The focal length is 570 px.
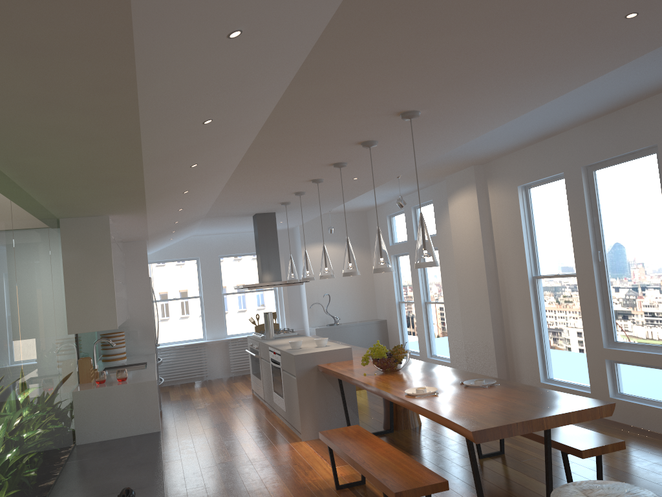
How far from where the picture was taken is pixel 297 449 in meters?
5.29

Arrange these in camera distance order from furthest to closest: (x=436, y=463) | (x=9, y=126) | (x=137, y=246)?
(x=137, y=246) > (x=436, y=463) > (x=9, y=126)

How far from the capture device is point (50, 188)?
3.61 m

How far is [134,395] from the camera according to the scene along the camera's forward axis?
491 centimetres

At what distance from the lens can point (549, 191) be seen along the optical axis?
19.5ft

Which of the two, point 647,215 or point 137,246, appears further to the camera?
point 137,246

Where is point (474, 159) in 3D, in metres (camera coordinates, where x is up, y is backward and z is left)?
(1.00, -6.46, -1.62)

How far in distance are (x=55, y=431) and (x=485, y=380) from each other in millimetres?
2999

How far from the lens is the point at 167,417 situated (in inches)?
285

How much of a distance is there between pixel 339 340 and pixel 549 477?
6566 millimetres

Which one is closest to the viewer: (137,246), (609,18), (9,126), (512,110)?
(9,126)

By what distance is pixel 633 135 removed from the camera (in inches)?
186

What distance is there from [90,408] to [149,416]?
476 mm

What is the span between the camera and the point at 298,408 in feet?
18.2

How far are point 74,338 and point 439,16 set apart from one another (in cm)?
441

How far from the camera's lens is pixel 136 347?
729cm

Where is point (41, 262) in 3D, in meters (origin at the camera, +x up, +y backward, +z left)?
(-0.10, -3.95, 2.00)

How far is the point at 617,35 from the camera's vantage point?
2.70m

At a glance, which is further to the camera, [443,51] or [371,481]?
[371,481]

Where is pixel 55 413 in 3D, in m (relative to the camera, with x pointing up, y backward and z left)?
(-1.15, -4.02, 1.93)

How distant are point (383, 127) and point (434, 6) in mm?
1731

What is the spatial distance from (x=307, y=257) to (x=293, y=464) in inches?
90.1
